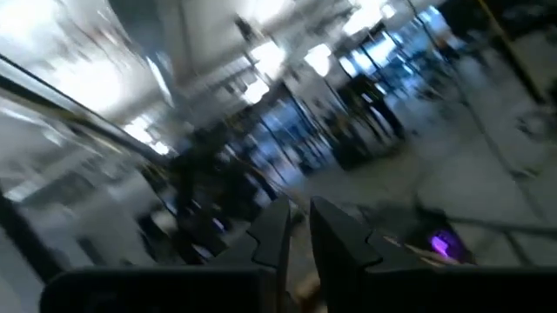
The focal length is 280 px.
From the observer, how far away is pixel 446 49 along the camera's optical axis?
342.2cm

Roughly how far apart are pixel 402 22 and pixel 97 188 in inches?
179.42

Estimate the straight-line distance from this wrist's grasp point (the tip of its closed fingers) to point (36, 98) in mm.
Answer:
2021

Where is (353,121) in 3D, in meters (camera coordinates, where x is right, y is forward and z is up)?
(1.052, 3.853, 0.498)

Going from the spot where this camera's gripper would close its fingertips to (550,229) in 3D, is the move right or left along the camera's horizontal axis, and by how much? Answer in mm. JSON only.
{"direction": "right", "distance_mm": 1506}

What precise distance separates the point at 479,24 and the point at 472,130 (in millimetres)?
1205

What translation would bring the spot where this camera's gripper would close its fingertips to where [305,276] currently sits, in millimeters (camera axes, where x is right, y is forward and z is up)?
(89, 847, -385)

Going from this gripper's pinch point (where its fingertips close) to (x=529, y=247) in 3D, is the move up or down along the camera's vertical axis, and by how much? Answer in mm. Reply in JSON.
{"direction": "down", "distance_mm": 475}

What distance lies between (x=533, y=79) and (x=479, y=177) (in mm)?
1381

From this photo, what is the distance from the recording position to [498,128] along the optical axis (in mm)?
2777

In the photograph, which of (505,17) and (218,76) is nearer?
(505,17)

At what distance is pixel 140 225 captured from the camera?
12.994 ft

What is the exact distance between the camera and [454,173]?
2568mm

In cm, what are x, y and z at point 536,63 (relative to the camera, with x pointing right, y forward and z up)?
(255.4, 275.8, 92.3)

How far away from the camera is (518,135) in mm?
2498

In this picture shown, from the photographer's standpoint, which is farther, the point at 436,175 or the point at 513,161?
the point at 436,175

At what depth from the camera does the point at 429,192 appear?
255.1cm

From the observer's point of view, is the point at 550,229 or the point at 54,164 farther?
the point at 54,164

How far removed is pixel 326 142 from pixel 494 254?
253.3 cm

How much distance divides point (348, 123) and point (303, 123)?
625 millimetres

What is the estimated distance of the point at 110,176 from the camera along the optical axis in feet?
12.829

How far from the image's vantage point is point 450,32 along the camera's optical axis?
3368mm

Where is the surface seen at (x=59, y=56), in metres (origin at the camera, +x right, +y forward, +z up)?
(-1.717, 2.220, 0.800)

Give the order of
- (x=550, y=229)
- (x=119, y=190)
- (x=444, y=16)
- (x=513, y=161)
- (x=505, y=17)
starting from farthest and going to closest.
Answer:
(x=119, y=190)
(x=444, y=16)
(x=505, y=17)
(x=513, y=161)
(x=550, y=229)

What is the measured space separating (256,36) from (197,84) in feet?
3.192

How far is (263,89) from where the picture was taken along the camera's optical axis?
13.048 feet

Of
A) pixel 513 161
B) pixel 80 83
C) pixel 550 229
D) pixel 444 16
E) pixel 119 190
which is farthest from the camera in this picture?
pixel 119 190
